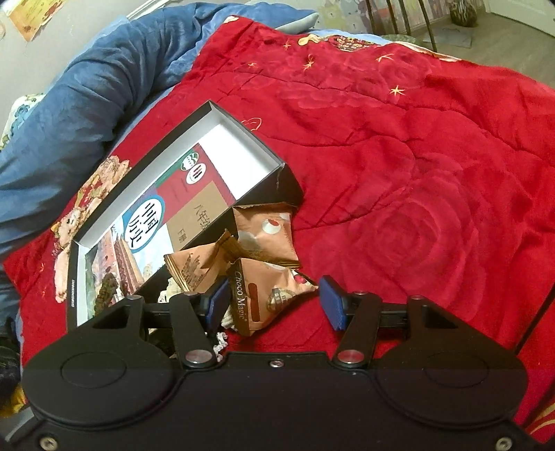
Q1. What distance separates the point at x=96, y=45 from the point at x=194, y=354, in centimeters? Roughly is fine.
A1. 81 centimeters.

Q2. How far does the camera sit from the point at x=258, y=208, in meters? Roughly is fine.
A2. 0.18 meters.

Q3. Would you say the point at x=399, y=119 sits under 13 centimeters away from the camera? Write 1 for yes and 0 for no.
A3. 0

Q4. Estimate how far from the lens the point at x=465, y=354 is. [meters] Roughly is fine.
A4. 0.05 meters.

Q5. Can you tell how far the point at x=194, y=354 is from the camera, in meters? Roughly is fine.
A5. 0.06 meters.

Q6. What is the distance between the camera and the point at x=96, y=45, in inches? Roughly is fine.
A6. 18 inches.

